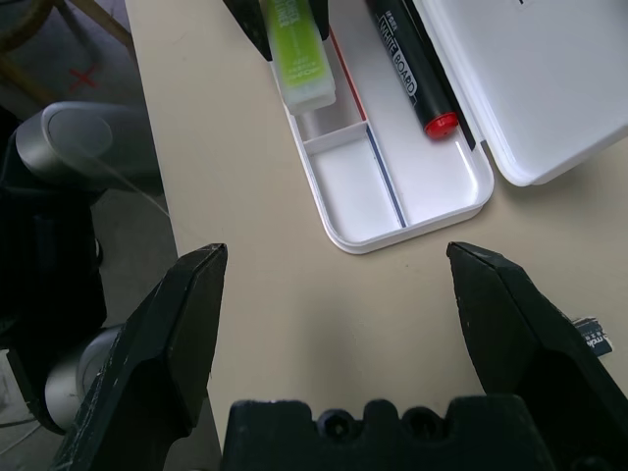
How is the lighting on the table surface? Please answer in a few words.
Soft and diffuse, with faint shadows.
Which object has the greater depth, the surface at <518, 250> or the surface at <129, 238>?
The surface at <129, 238>, by depth.
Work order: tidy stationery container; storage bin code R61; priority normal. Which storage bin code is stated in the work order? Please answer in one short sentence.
The storage bin code is R61.
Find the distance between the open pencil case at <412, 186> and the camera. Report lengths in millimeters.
The depth is 202 mm.
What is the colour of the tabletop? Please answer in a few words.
Beige.
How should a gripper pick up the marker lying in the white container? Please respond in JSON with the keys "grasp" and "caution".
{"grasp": "Close the fingers gently across the middle of the barrel, perpendicular to its length.", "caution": "Avoid pulling on the cap, and keep clear of the container's walls and lid."}
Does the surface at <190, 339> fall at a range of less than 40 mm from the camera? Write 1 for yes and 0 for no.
0
